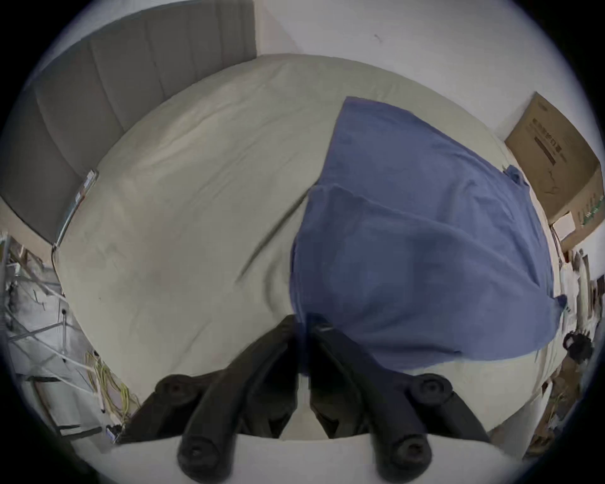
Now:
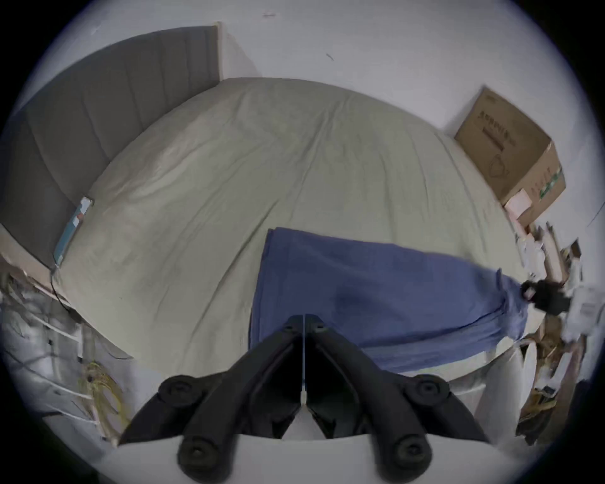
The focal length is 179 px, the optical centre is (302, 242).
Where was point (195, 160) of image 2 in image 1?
[213, 124]
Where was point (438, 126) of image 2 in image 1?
[489, 125]
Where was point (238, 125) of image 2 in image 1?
[273, 89]
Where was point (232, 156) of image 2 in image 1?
[261, 119]
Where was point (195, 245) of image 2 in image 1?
[191, 236]
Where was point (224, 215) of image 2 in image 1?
[238, 193]
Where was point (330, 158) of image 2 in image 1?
[391, 135]
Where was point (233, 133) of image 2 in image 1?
[266, 97]
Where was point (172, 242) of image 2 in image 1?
[163, 228]
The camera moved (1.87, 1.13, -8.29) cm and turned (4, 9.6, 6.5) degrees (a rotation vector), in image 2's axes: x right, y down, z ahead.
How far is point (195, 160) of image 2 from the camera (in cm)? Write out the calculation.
Same point in image 1: (213, 124)
Lens distortion: too large to triangulate
Estimated depth ≈ 27.1 cm
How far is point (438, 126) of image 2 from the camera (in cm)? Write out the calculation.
Same point in image 1: (489, 125)
Lens distortion: too large to triangulate
Estimated depth ≈ 76.4 cm
